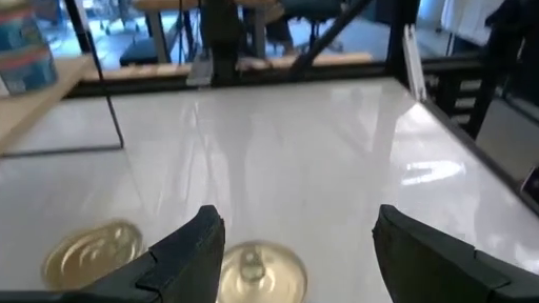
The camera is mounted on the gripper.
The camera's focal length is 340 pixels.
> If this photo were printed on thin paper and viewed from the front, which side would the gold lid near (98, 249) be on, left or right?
left
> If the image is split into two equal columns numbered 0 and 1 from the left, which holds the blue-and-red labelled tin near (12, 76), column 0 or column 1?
column 0
